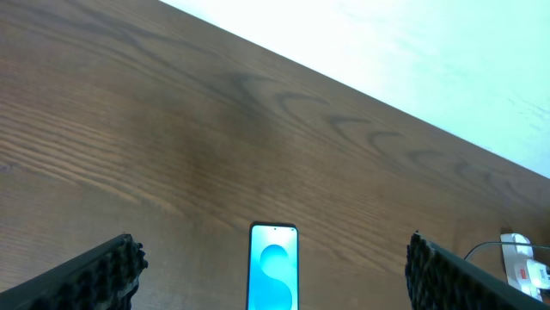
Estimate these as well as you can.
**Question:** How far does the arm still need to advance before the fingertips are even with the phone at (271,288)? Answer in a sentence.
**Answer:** The remaining forward travel before the fingers are even with the phone at (271,288) is 194 mm.

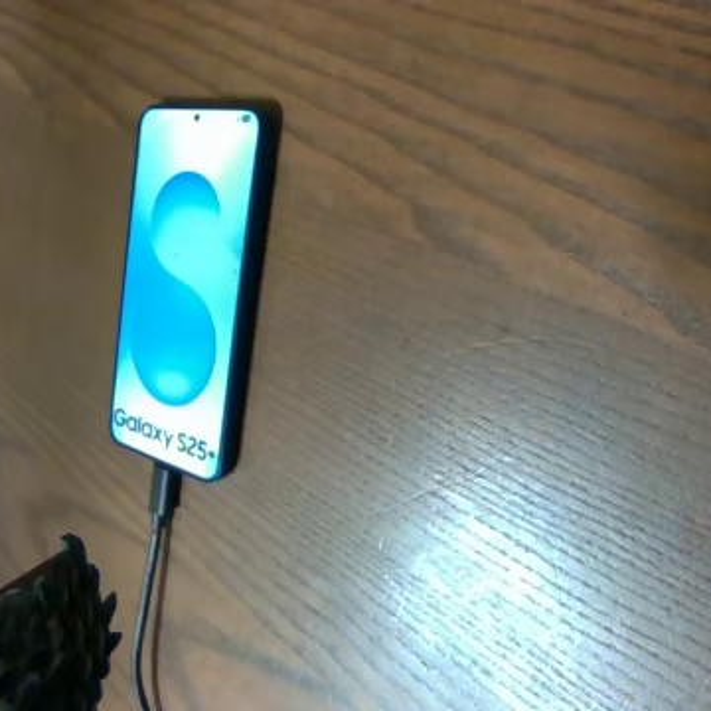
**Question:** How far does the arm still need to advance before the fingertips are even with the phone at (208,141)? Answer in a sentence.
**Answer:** The remaining forward travel before the fingers are even with the phone at (208,141) is 202 mm.

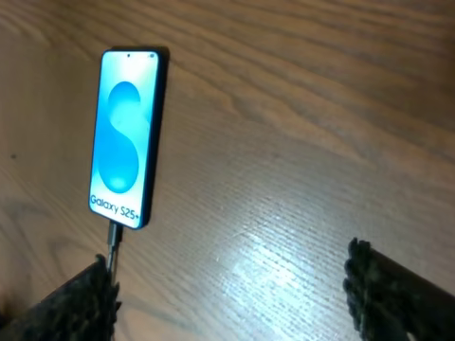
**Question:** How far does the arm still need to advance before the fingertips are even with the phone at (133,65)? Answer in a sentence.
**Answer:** The remaining forward travel before the fingers are even with the phone at (133,65) is 204 mm.

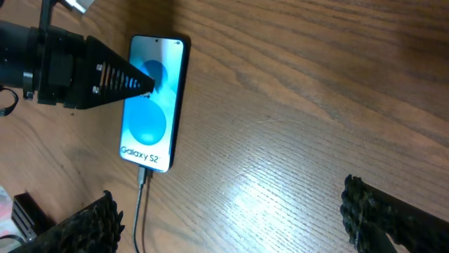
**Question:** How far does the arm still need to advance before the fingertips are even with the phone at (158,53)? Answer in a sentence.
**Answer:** The remaining forward travel before the fingers are even with the phone at (158,53) is 200 mm.

